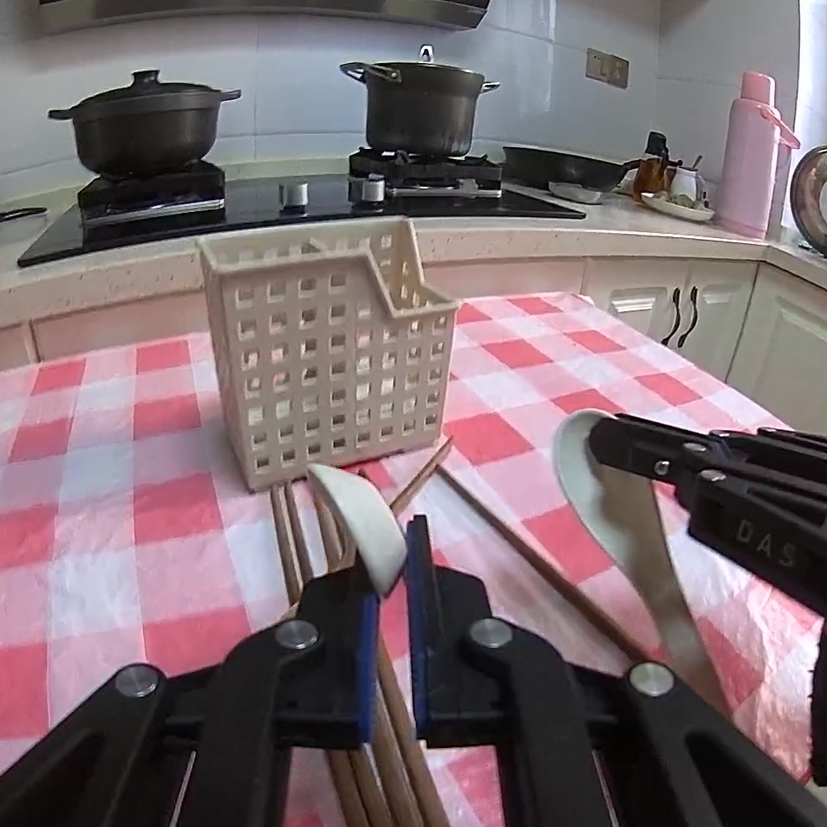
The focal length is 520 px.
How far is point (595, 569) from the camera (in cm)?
27.6
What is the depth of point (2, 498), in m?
0.29
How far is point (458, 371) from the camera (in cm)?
47.8
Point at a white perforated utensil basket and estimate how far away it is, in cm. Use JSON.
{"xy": [328, 329], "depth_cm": 28.6}
